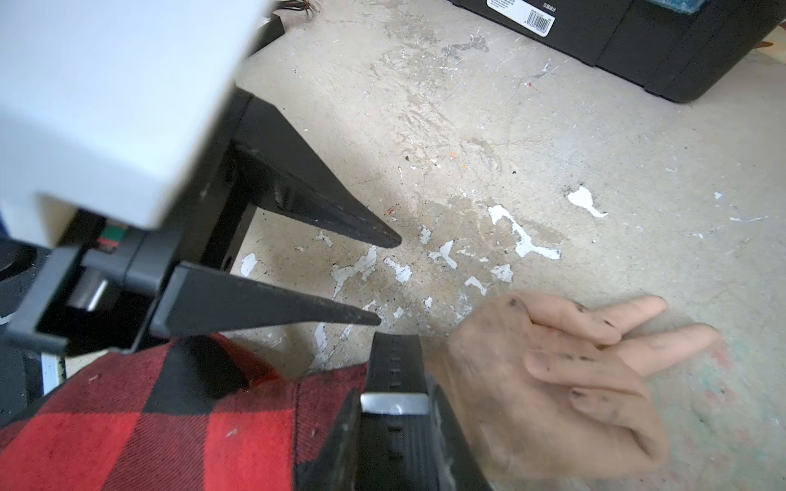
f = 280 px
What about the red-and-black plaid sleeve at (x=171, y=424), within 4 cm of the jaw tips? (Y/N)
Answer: N.
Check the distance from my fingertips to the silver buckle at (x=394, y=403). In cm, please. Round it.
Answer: 1 cm.
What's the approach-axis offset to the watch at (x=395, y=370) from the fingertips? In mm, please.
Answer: 9 mm.
